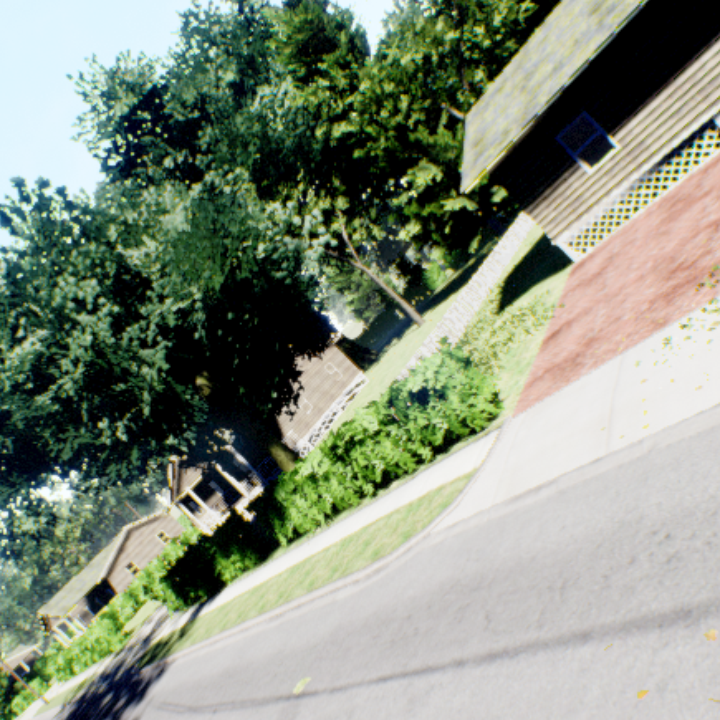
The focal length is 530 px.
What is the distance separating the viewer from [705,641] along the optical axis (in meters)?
4.30

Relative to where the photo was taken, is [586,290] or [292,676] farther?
[586,290]

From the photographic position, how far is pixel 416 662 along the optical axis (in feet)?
22.4

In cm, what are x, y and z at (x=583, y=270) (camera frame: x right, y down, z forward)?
(690, -268, 1781)

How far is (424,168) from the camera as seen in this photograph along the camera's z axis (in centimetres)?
4185

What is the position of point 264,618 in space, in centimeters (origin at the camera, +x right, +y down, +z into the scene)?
(-259, 696, 1341)

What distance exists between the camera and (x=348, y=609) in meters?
9.96

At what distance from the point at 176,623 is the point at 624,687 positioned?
76.8 ft

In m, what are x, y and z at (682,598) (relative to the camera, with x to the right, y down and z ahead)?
(2.83, 2.13, 4.79)

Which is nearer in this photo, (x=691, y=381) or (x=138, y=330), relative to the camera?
(x=691, y=381)

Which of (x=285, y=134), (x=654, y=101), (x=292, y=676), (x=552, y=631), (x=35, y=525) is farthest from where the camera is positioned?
(x=285, y=134)

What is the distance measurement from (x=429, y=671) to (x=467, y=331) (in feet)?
65.9

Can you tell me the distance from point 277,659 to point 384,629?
12.5 ft

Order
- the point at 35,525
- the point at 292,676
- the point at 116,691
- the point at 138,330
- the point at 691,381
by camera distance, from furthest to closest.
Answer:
the point at 116,691 → the point at 35,525 → the point at 138,330 → the point at 292,676 → the point at 691,381

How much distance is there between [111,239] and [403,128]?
30108 millimetres

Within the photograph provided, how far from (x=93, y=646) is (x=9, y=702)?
34.4 m

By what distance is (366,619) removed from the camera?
898cm

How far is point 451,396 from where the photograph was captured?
1232 cm

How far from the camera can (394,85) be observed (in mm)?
40463

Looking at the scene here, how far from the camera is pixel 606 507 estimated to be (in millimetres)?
6678

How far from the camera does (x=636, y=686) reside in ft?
14.3

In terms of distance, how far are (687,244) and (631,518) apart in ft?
27.8

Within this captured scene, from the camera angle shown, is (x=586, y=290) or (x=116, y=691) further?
(x=116, y=691)
